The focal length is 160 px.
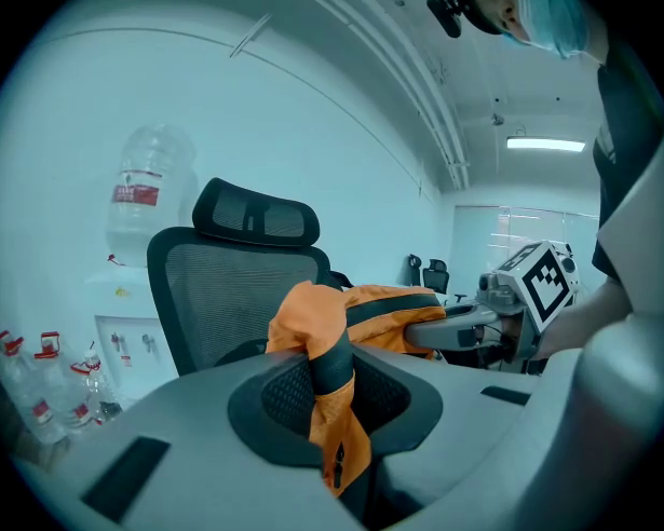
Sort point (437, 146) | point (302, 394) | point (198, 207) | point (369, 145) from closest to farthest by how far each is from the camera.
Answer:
point (302, 394), point (198, 207), point (369, 145), point (437, 146)

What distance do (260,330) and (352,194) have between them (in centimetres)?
114.6

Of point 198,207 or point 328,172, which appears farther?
point 328,172

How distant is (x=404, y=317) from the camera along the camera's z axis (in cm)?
12.5

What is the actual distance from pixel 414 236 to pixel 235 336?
89.31 inches

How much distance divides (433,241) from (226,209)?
10.448 ft

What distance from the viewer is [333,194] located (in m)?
1.085

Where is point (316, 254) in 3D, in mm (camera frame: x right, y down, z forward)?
(-55, -42, 594)

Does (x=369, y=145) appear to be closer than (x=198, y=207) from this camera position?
No

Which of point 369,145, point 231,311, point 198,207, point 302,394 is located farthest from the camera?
point 369,145

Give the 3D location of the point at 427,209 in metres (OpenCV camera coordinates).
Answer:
(1.531, -0.893, 2.351)

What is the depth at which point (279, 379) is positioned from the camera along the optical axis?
0.065 metres

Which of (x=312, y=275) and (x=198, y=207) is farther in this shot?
(x=312, y=275)

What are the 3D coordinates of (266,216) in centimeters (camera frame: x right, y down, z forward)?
(-19.9, -15.0, 46.1)

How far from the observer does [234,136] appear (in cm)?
61.0

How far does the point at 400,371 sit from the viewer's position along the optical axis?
67mm

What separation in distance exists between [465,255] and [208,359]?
3.743 meters

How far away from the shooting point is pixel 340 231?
117.7 cm

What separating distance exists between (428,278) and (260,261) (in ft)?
7.964

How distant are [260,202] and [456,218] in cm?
365.6

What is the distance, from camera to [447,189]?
2864 mm

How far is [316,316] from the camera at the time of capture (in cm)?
9.6

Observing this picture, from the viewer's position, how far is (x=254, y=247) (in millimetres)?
422
